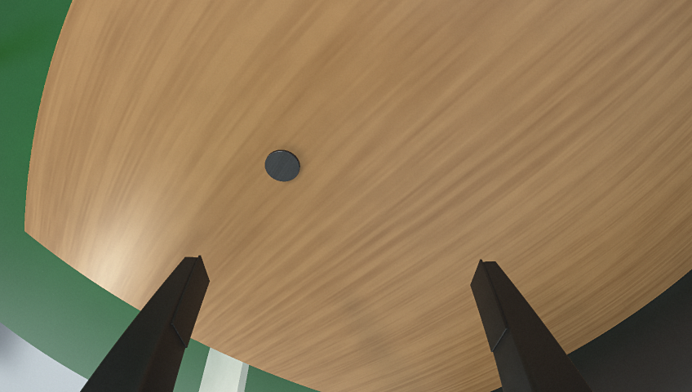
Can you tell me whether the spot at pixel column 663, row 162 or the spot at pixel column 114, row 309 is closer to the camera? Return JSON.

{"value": "spot at pixel column 663, row 162"}

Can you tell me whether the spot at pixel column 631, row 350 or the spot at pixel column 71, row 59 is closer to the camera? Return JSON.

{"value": "spot at pixel column 71, row 59"}

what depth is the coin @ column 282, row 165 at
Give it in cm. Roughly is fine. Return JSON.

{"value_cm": 18}

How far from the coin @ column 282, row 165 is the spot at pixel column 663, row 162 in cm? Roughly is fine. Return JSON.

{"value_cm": 27}

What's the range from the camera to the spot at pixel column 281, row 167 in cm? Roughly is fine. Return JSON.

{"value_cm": 18}

